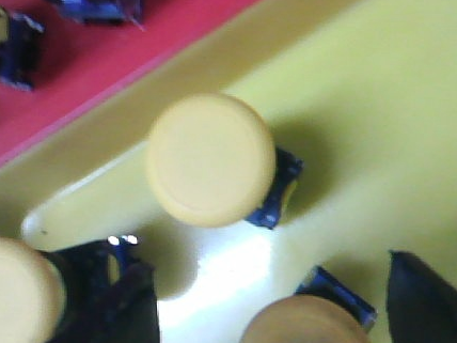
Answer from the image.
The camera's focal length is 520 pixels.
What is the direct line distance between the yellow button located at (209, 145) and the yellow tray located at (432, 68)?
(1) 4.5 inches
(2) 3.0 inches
1
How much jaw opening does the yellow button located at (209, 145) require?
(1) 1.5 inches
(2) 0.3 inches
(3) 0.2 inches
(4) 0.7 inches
1
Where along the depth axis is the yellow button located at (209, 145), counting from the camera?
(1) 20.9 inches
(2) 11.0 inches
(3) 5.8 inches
3
